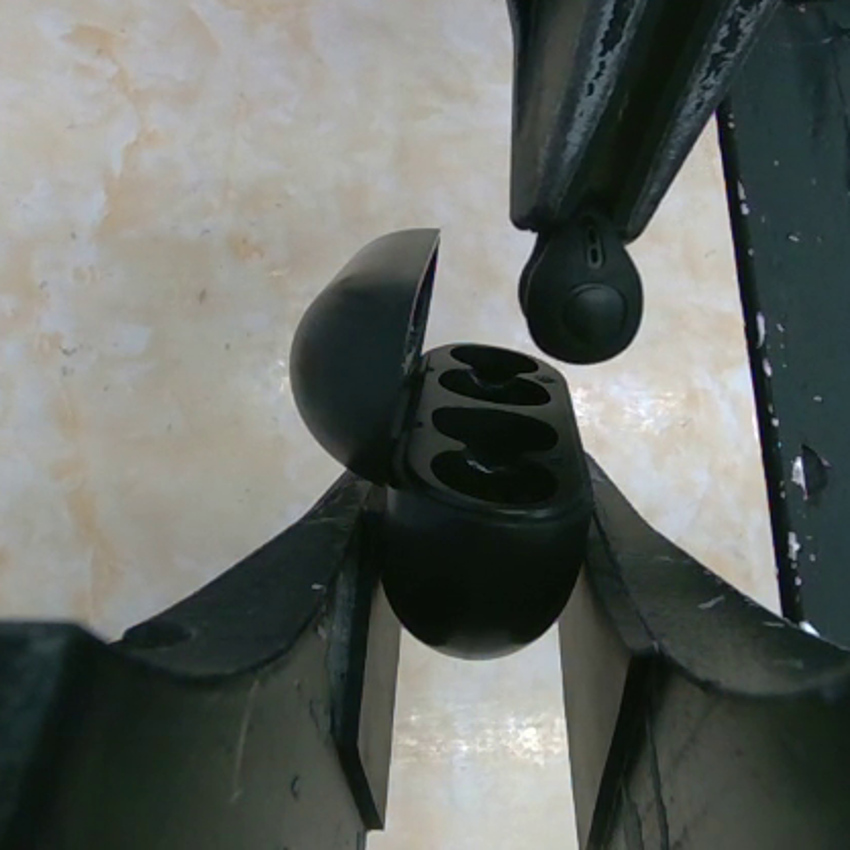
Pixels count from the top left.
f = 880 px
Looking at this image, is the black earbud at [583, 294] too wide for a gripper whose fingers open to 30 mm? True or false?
False.
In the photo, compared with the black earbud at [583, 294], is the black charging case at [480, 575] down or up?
down
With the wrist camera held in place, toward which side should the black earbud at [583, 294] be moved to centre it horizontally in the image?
left
